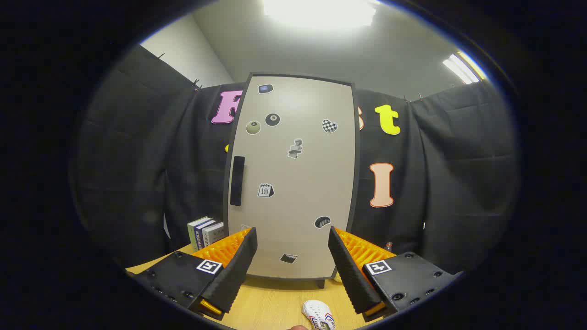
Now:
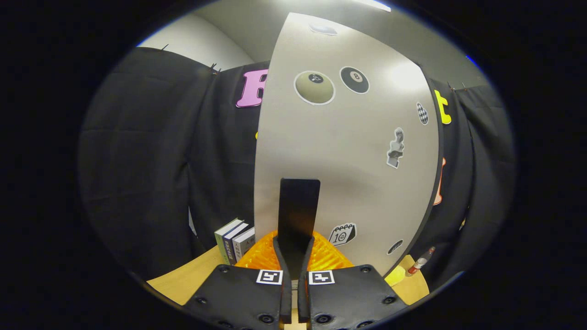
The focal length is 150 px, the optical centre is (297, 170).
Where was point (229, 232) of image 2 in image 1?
[199, 224]
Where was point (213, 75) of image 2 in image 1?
[194, 91]
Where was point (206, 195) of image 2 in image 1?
[179, 198]
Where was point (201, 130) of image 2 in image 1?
[179, 140]
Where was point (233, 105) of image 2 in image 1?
[208, 121]
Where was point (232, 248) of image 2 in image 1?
[201, 238]
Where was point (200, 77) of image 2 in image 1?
[184, 91]
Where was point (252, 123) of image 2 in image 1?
[223, 138]
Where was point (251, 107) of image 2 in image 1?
[223, 123]
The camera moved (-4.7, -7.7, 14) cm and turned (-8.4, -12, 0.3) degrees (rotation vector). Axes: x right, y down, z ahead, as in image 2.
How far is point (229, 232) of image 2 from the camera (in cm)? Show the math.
Same point in image 1: (199, 224)
Lens distortion: too large to triangulate
Depth by eye: about 46.7 cm
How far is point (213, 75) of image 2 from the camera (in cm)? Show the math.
Same point in image 1: (194, 91)
Lens distortion: too large to triangulate
Depth by eye: about 78.9 cm
